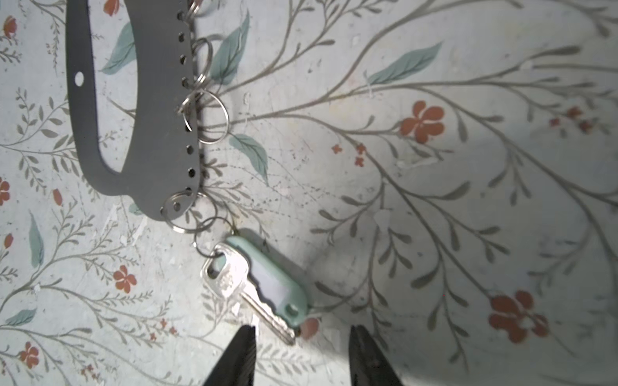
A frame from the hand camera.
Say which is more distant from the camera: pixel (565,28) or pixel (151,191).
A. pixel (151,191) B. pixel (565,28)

A.

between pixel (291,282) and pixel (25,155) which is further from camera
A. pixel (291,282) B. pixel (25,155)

B.

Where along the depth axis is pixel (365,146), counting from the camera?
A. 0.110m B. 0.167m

A.

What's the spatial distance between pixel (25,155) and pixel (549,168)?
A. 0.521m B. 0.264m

B.

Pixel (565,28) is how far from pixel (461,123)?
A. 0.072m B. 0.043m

B.

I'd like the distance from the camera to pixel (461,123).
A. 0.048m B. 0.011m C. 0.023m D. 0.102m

D.

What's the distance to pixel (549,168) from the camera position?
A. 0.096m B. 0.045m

A.

